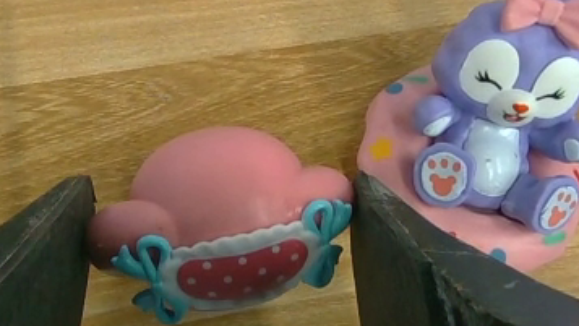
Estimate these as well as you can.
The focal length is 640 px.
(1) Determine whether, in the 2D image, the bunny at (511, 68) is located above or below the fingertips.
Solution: In the 2D image, the bunny at (511, 68) is above the fingertips.
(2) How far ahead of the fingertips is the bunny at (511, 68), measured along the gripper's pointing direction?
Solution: The bunny at (511, 68) is 2.3 cm ahead.
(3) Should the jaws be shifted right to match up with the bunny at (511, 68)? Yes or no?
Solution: yes
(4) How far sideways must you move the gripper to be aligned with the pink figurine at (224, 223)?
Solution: Probably 0.1 cm to the right.
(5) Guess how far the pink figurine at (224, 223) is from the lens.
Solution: 12.7 cm from the camera.
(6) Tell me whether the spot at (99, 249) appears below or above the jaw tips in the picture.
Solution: In the picture, the spot at (99, 249) is below the jaw tips.
